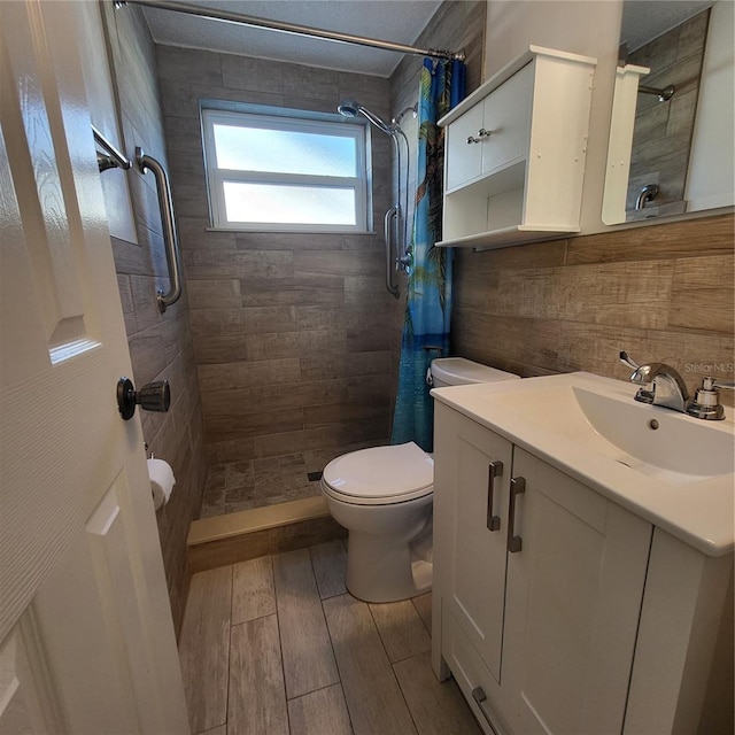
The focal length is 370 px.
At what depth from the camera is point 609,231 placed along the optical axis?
1.05 meters

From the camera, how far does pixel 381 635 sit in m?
1.33

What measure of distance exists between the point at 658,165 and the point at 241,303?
205 centimetres

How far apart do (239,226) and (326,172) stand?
0.67 meters

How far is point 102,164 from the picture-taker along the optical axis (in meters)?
0.94

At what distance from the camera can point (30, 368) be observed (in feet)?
1.22

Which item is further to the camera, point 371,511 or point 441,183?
point 441,183

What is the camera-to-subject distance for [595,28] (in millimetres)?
1040

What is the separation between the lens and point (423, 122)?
1.62 metres

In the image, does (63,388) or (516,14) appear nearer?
(63,388)

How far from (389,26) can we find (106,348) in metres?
2.14

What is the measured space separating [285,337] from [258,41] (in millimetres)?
1568

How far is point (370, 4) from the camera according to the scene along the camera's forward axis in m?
1.68

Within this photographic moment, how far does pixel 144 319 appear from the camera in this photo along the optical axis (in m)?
1.30

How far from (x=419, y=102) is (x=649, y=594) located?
187 centimetres

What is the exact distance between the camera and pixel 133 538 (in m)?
0.65

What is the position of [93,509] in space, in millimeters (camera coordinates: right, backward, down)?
(-368, -499, 191)

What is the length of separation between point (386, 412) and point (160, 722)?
2121 mm

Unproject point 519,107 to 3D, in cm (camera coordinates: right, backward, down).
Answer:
(45, -111, -78)

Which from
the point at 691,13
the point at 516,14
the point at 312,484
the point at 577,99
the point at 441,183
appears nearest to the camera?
the point at 691,13

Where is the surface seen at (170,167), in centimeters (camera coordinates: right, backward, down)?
(-108, -203, -110)

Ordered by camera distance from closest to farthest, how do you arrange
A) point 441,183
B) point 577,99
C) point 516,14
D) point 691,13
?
1. point 691,13
2. point 577,99
3. point 516,14
4. point 441,183

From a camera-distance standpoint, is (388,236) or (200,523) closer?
(200,523)
